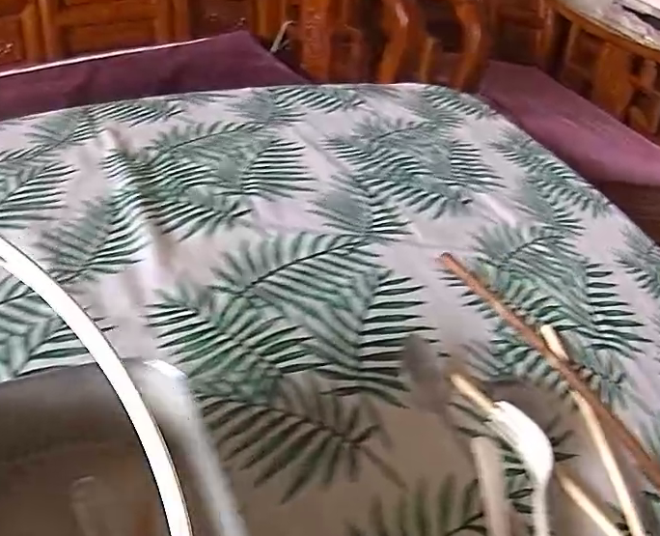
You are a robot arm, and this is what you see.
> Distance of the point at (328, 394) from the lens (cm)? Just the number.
31.6
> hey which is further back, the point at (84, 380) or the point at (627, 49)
point at (627, 49)
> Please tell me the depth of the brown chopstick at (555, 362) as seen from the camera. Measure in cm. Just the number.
37.6
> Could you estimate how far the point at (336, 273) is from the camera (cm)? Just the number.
40.4
